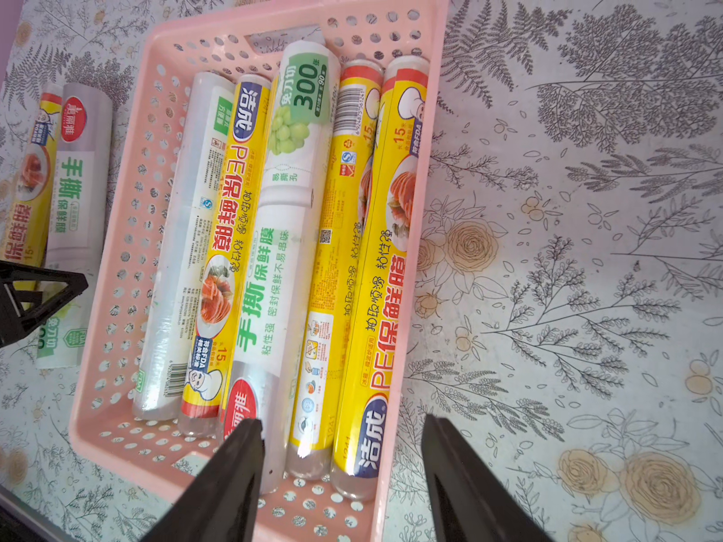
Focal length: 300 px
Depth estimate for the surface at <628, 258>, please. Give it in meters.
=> approx. 0.227 meters
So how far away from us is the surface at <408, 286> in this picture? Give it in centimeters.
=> approx. 18.1 centimeters
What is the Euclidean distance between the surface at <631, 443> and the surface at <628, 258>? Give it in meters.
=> approx. 0.115 meters
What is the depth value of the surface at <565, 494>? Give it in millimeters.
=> approx. 220 millimeters
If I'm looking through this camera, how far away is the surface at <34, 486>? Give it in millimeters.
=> approx. 338 millimeters
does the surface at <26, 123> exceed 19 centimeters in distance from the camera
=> yes
